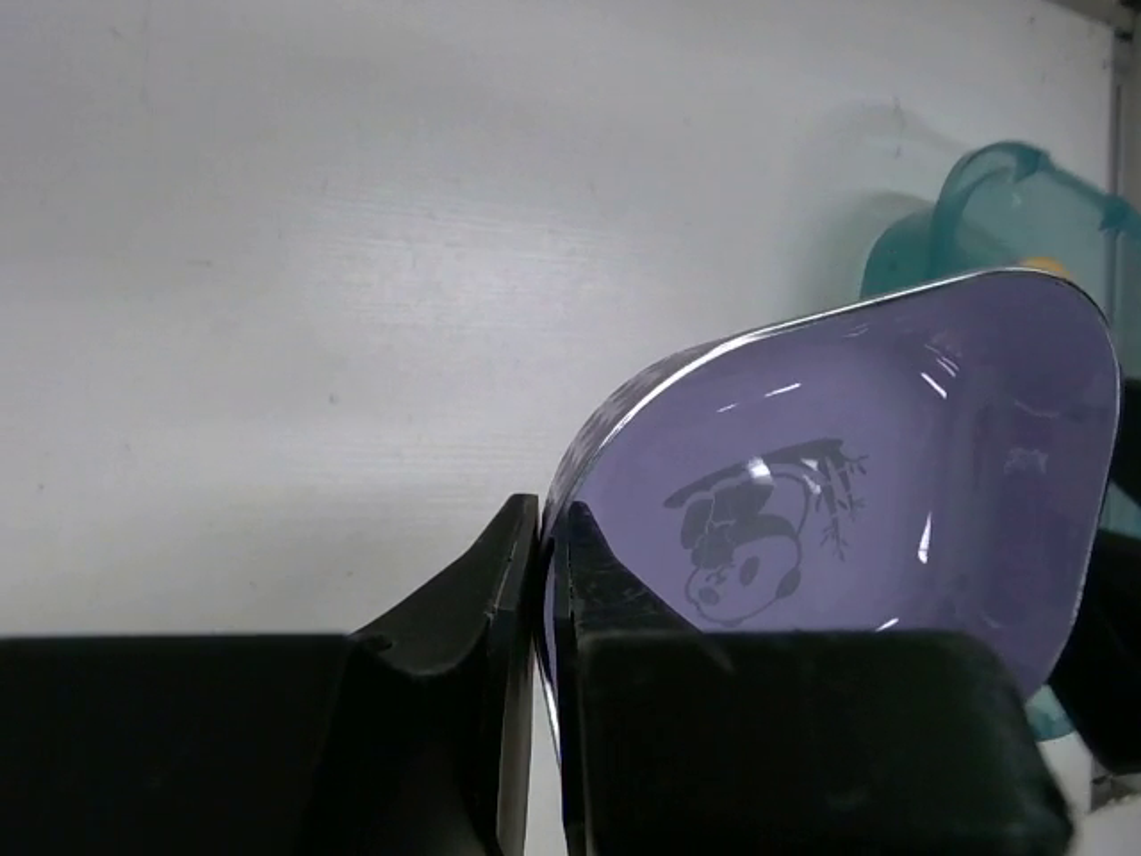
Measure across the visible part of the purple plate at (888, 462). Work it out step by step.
Physical span ≈ 11.5 cm
Edge pixels: (610, 398), (1101, 498)
Span in the image = √((1101 - 610)² + (498 - 398)²) = 501 px
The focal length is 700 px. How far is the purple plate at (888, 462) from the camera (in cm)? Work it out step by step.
Depth = focal length × physical span / span in the image = 700 × 11.5 / 501 = 16.1 cm
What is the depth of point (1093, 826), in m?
0.615
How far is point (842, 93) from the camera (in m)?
0.462
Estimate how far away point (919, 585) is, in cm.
18.2
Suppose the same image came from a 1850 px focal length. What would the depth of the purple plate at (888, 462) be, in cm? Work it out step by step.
Depth = focal length × physical span / span in the image = 1850 × 11.5 / 501 = 42.5 cm
